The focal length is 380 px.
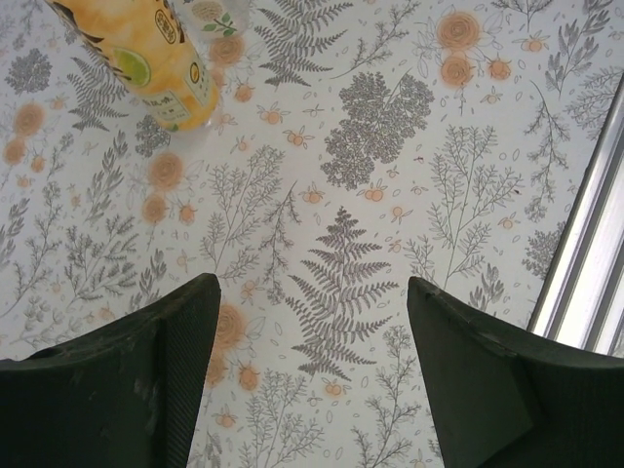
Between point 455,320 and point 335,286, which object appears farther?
point 335,286

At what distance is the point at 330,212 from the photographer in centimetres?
36.8

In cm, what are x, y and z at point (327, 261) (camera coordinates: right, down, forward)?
(1.8, 2.6, 36.3)

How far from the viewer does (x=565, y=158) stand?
33.6 cm

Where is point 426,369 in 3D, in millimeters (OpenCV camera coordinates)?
(40, 46, 130)

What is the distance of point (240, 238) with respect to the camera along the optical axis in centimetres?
38.1

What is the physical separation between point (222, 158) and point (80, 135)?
178 millimetres

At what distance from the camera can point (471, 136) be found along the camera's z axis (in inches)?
13.91

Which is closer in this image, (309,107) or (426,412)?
(426,412)

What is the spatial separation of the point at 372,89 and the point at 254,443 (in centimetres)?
35.7

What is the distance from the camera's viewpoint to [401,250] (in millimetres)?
352

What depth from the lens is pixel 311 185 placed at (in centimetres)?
37.5

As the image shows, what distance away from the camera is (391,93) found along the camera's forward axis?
0.372 metres

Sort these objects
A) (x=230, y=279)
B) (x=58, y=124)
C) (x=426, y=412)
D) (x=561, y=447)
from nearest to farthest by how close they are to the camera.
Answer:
(x=561, y=447) < (x=426, y=412) < (x=230, y=279) < (x=58, y=124)

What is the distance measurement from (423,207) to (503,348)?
28.4cm

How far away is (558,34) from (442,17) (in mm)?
106

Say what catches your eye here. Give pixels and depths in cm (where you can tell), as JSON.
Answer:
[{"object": "juice bottle", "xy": [156, 58]}, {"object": "metal rail", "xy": [586, 262], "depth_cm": 32.3}]

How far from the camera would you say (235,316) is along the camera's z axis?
1.221 ft
